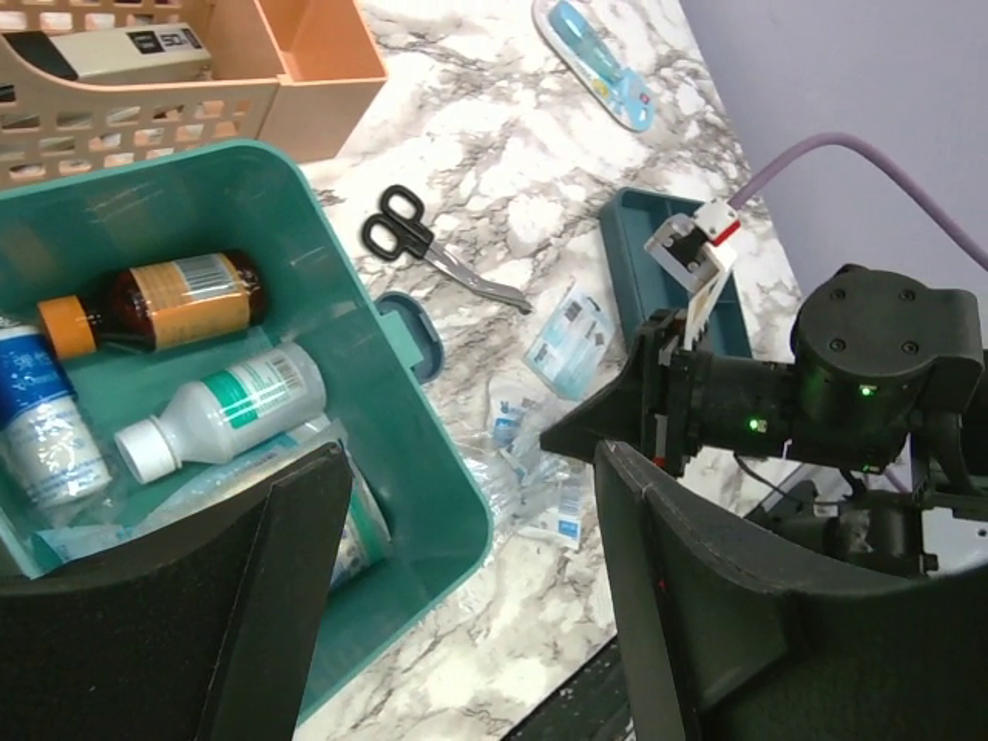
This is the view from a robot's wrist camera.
lateral correction for the white bottle at pixel (221, 416) (cm): left 13
measured fingertip distance to the brown bottle at pixel (179, 301) (cm): 22
remaining TCP advance to the white bottle at pixel (221, 416) (cm): 10
